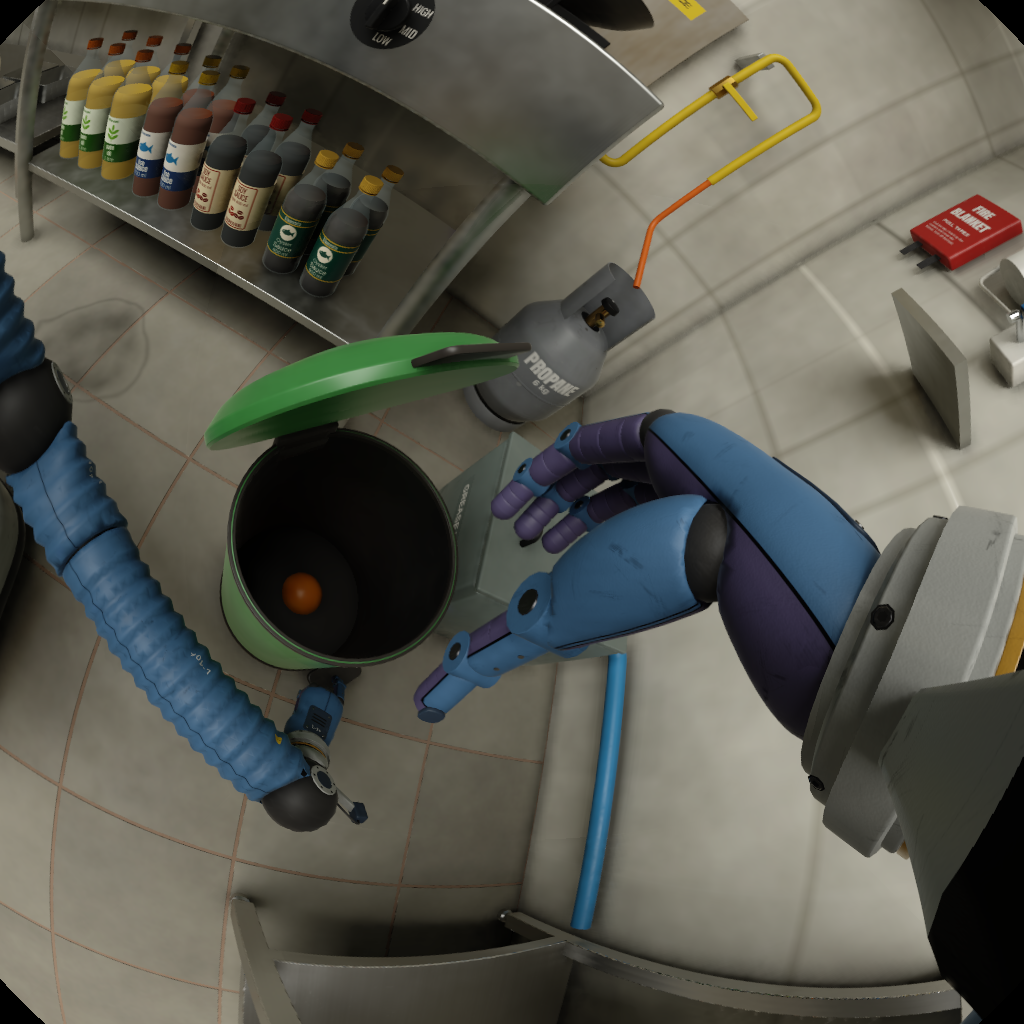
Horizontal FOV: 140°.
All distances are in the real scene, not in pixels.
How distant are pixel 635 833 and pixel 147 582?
0.811m

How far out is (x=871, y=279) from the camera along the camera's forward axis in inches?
24.99

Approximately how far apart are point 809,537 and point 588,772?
33.59 inches

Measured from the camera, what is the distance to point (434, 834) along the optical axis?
610 mm

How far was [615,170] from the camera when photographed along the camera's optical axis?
799mm

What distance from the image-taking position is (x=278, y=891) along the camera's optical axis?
396 mm

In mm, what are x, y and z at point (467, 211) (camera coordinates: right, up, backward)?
(-125, 845, -960)

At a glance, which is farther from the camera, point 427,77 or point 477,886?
point 477,886

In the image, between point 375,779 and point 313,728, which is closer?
point 313,728

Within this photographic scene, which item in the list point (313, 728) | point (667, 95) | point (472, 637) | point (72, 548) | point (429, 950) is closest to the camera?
point (472, 637)

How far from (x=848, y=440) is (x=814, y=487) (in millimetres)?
782

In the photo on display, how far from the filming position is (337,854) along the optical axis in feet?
1.608

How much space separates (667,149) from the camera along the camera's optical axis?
0.716 metres

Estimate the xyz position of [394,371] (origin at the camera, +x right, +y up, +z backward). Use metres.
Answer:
(-0.059, 0.070, -0.195)

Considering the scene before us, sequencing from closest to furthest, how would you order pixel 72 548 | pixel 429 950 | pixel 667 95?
pixel 72 548 → pixel 429 950 → pixel 667 95

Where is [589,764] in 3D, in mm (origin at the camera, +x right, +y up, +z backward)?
(158, -515, -736)

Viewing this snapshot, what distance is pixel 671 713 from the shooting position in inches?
26.15

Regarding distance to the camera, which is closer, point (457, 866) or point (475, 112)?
point (475, 112)

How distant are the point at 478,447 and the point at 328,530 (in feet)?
1.608

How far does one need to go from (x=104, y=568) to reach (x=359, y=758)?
52.4 centimetres

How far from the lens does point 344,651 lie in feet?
1.881

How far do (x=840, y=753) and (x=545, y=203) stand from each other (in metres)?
0.494

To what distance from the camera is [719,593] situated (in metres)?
0.075
